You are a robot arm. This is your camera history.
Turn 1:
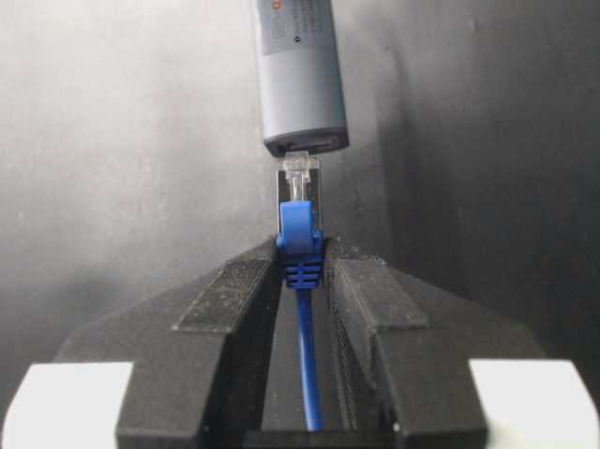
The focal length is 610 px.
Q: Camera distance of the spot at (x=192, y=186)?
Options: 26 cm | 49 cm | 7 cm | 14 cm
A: 26 cm
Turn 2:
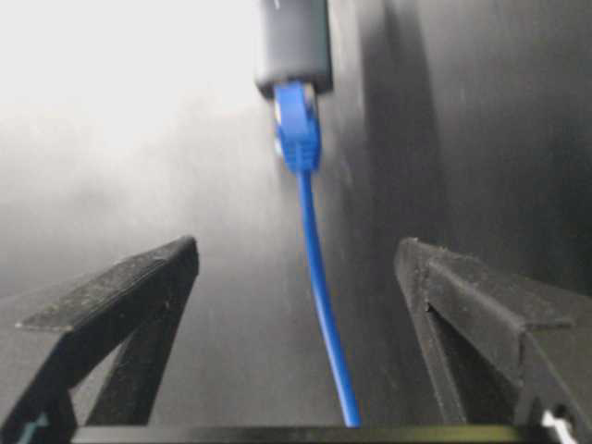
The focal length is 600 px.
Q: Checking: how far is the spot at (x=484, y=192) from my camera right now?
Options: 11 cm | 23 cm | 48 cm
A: 23 cm
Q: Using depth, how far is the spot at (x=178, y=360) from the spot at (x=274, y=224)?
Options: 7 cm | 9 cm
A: 7 cm
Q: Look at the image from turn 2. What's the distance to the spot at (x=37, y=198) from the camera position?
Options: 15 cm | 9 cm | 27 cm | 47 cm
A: 27 cm
